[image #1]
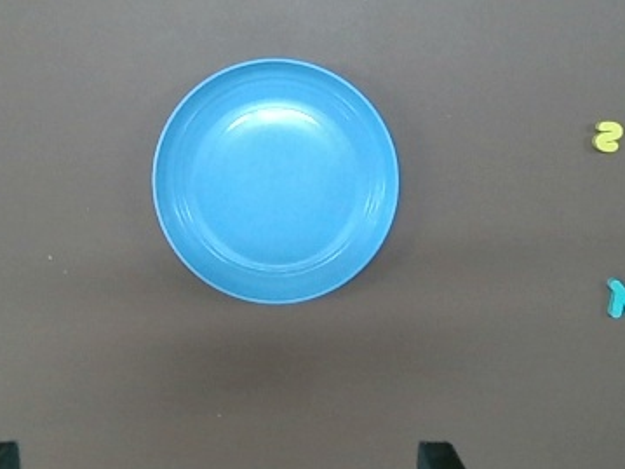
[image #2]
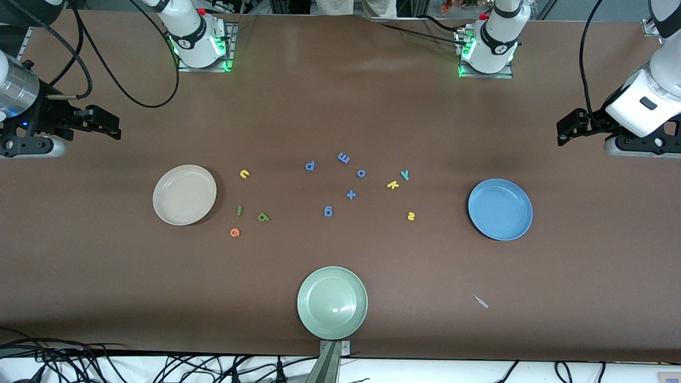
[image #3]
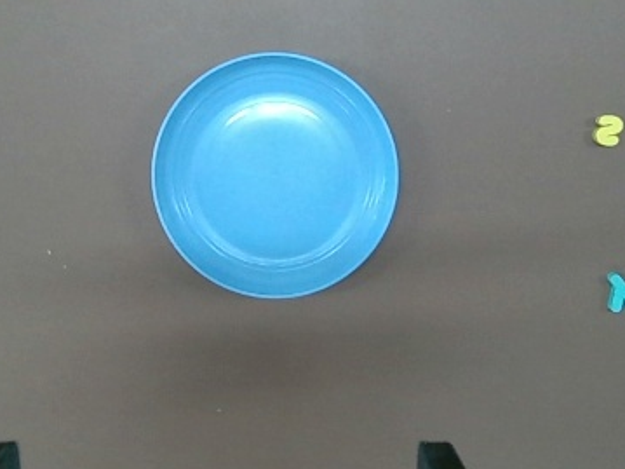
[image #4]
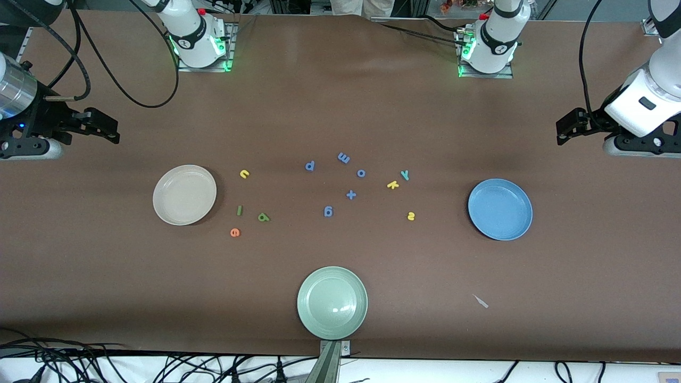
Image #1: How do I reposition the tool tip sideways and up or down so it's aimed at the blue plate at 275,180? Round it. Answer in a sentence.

You point straight at the blue plate at 275,180 after moving 0.02 meters to the right and 0.04 meters up.

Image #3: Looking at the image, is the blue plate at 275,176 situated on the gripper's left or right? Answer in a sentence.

The side of the gripper that the blue plate at 275,176 is on is the right.

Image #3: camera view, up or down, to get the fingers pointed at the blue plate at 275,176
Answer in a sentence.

To be aimed dead at the blue plate at 275,176, I should move in my camera view up.

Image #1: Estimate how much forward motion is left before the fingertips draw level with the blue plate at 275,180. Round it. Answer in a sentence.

The approach depth from the fingertips to the blue plate at 275,180 is about 0.40 meters.

